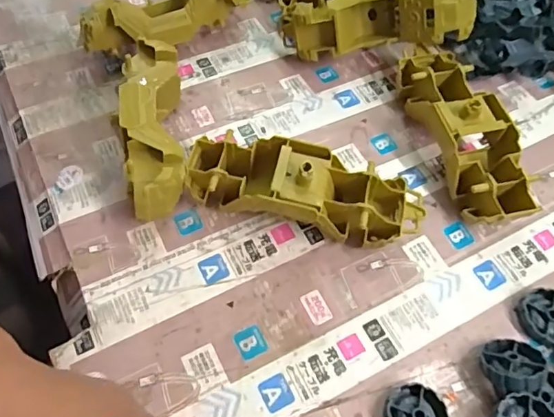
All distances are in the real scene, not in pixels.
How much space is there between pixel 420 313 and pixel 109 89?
0.332m

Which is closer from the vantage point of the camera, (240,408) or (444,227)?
(240,408)

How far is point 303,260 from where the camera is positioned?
40.9 cm

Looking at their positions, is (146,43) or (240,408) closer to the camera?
(240,408)

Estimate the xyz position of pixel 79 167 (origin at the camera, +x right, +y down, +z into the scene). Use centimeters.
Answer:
(-17.2, -3.5, 42.4)

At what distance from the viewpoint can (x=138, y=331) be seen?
1.202ft

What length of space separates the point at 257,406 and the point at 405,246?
0.167 metres

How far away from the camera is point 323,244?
418 mm

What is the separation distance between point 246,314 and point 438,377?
0.137 meters

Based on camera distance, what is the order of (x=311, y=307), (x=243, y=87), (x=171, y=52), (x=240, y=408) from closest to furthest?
(x=240, y=408), (x=311, y=307), (x=171, y=52), (x=243, y=87)

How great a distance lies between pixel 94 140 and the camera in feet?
1.442

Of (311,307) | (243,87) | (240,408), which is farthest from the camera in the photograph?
(243,87)

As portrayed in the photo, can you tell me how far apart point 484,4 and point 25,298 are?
0.500 m

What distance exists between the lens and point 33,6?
1.698ft

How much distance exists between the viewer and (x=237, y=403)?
0.355 m

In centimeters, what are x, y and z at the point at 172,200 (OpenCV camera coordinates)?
(-7.9, -0.7, 37.7)

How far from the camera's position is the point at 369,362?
1.250 ft

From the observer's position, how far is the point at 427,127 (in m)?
0.482

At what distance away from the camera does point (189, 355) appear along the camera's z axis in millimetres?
365

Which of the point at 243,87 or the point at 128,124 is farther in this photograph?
the point at 243,87

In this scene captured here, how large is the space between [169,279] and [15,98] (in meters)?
0.242

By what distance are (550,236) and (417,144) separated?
12.5cm

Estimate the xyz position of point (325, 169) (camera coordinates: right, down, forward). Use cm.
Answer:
(3.6, -3.1, 39.7)
